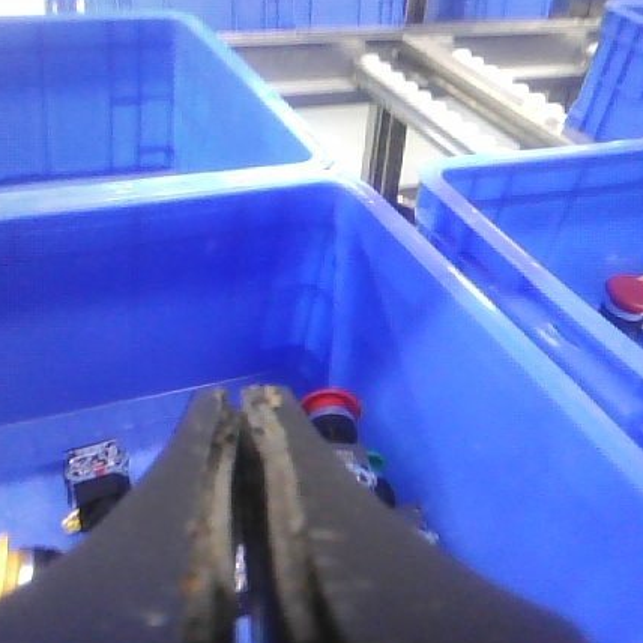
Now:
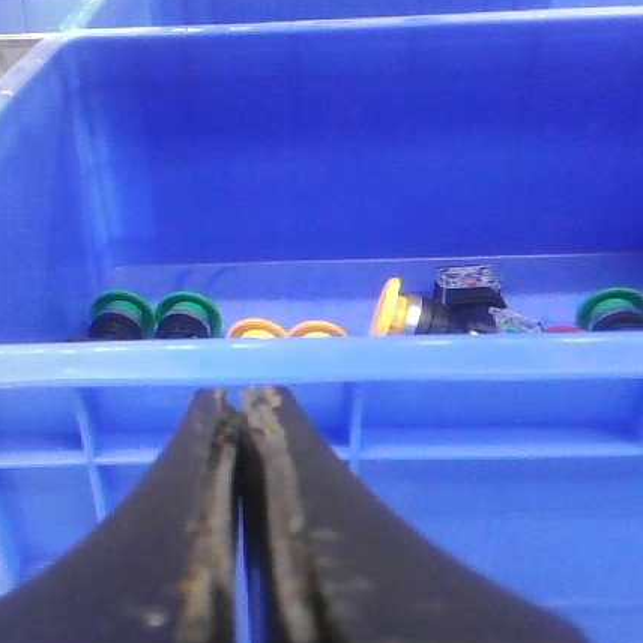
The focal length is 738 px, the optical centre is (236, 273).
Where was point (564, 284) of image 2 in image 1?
hidden
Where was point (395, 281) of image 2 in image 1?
[4, 540]
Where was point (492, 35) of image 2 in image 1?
[92, 220]
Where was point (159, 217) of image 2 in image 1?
out of view
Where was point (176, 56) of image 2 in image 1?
out of view
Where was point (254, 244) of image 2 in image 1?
out of view
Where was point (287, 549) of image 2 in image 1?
on the gripper
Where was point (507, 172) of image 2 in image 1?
[128, 330]
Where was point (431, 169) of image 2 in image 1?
[51, 339]
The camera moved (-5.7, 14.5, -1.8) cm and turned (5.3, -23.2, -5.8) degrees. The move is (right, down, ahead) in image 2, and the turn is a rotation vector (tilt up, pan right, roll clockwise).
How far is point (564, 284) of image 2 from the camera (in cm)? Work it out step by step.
Match in image 1: hidden, so can't triangulate
Depth: about 47.2 cm
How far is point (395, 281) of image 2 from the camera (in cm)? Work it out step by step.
Match in image 1: (4, 540)
Lens distortion: small
Corrected for the turn = (4, 540) rotated by (-5.3, 23.2, 5.8) degrees = (279, 595)
Disparity in y = 595 - 281 = 314 px
Pixels from centre = 595 - 273 = 322 px
Depth = (focal length * move down - pixels from centre * move ahead) / disparity = (738 * 14.5 - 322 * (-1.8)) / 314 = (10701 - (-579.6)) / 314 = 11280.6 / 314 = 35.9 cm
